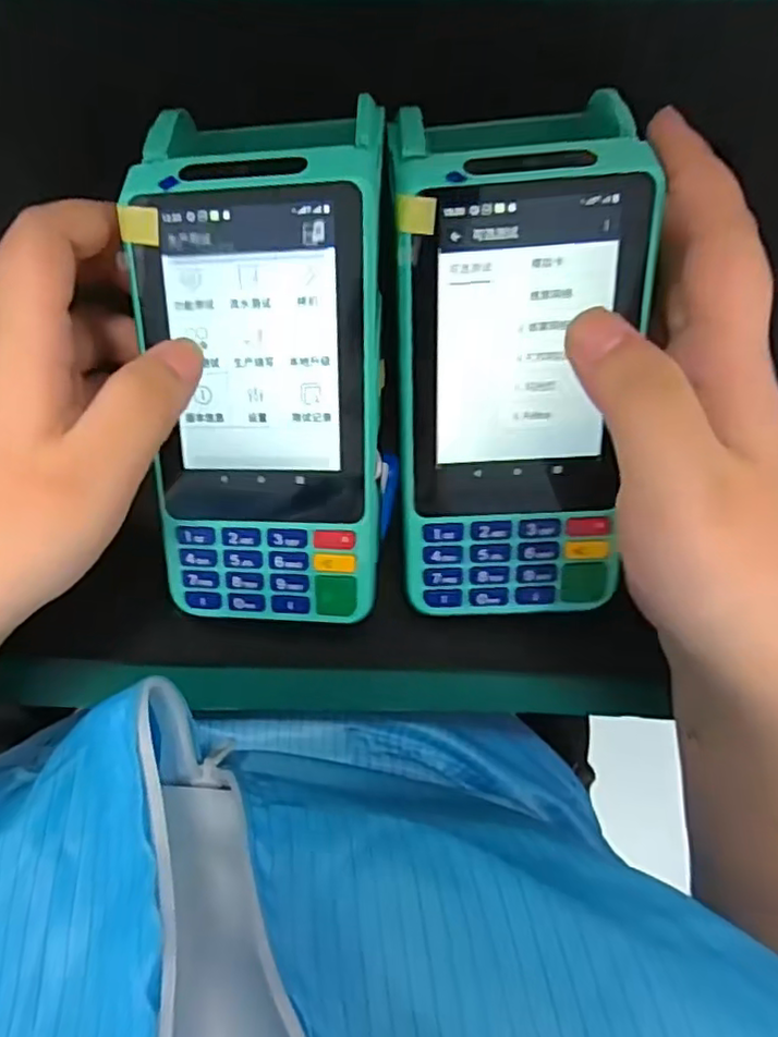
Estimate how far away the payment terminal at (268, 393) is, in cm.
23.0
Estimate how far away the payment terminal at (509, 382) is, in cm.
23.4
